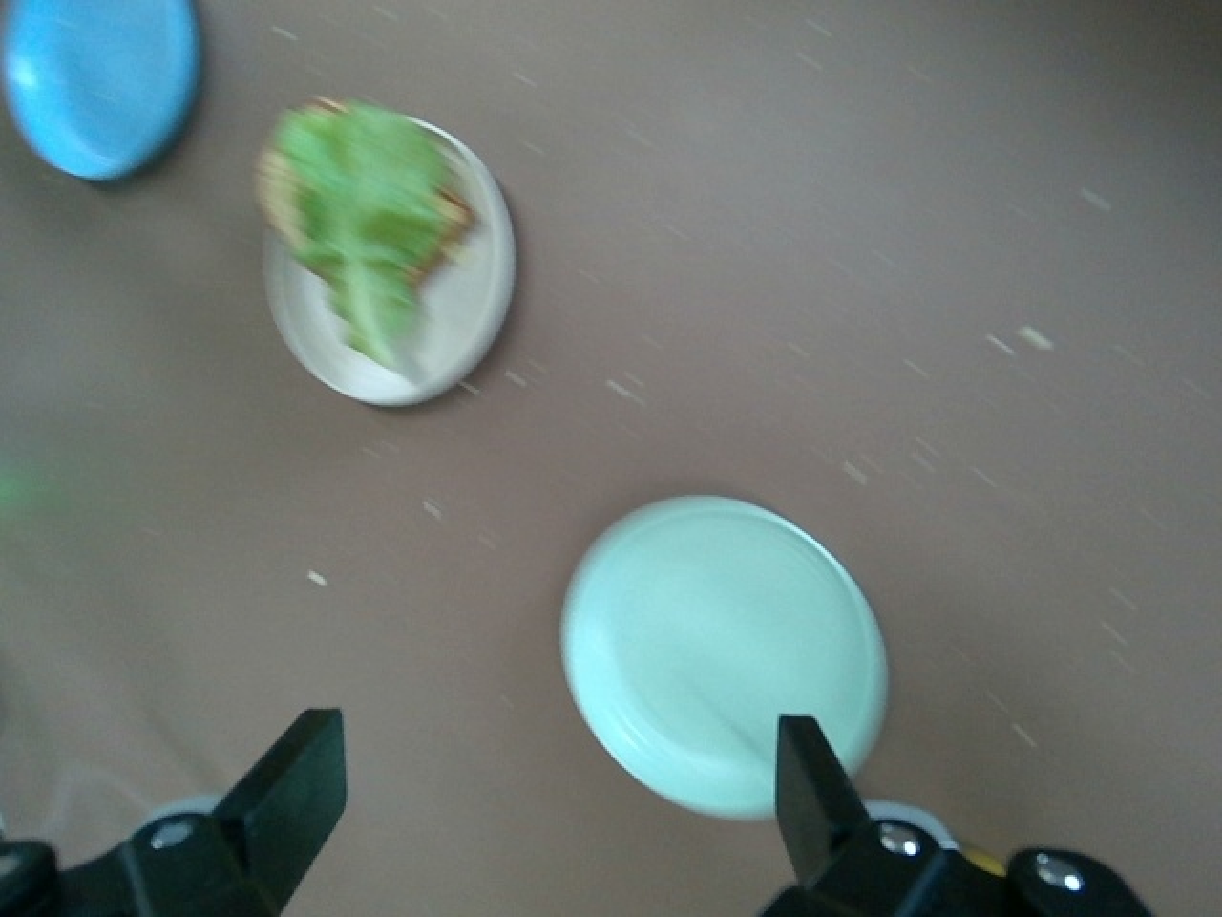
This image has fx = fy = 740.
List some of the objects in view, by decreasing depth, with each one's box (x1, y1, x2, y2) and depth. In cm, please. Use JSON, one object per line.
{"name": "blue plate", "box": [4, 0, 200, 181], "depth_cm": 63.7}
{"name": "bread slice", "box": [256, 97, 475, 287], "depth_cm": 52.9}
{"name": "white plate", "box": [265, 118, 516, 407], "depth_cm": 52.8}
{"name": "green lettuce leaf", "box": [275, 103, 451, 369], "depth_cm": 49.9}
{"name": "blue plate", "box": [561, 497, 886, 818], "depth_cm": 48.6}

